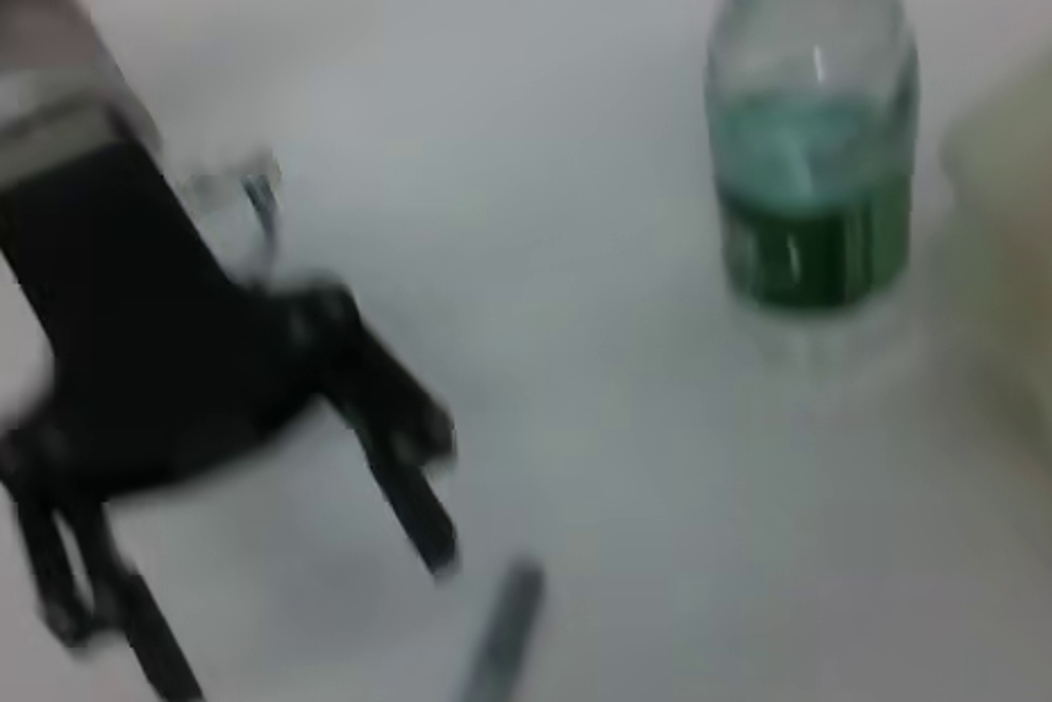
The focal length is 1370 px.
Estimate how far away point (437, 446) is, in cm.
30.6
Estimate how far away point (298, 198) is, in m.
0.555
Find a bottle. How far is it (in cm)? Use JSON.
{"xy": [812, 85], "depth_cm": 36.3}
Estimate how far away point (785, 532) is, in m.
0.418
